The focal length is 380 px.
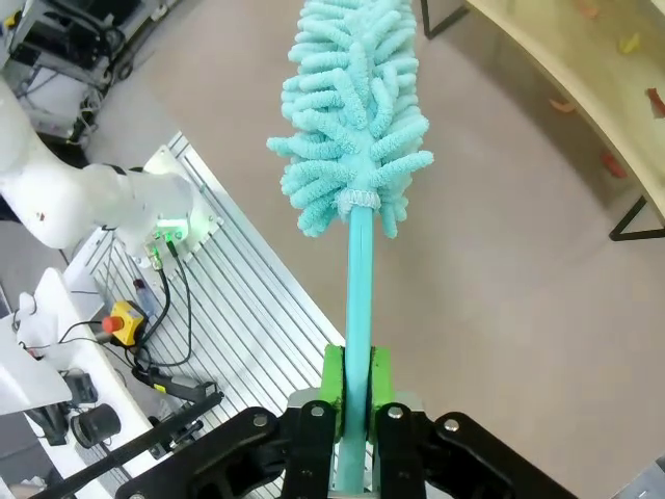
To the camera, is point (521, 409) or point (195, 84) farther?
point (195, 84)

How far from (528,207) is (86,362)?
39.87 inches

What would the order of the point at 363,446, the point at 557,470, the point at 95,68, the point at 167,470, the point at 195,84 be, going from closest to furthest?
the point at 167,470 → the point at 363,446 → the point at 557,470 → the point at 195,84 → the point at 95,68

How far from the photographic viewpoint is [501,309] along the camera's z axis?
454mm

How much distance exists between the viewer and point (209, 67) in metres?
0.622

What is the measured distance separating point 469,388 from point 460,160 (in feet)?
1.006

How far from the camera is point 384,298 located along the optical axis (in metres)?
0.516

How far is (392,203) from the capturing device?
0.145 meters

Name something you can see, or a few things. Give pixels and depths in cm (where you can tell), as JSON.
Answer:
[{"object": "shelf", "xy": [582, 72]}, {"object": "duster", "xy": [354, 114], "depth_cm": 13.2}]

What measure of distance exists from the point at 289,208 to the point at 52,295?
2.696 ft

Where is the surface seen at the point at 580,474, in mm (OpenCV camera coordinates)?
(380, 320, 404)

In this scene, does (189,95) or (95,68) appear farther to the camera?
(95,68)

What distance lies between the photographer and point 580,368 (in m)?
0.411

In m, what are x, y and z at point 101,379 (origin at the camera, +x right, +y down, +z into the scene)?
(-0.554, 0.302, 0.802)

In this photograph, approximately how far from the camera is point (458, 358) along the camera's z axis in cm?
47.9

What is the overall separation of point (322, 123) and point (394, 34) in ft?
0.176

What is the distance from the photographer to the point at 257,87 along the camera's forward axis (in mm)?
581

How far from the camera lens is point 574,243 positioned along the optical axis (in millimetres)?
412
